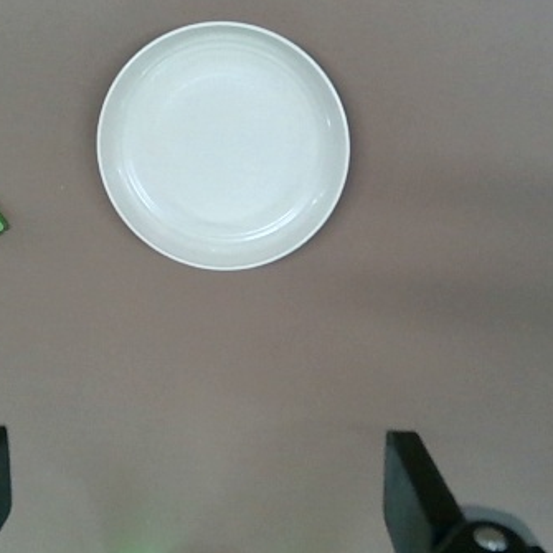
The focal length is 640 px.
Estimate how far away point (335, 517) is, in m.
0.634
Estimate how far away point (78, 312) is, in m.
0.582
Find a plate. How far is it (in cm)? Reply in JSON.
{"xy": [225, 144], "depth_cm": 52.0}
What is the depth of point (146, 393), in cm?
60.4
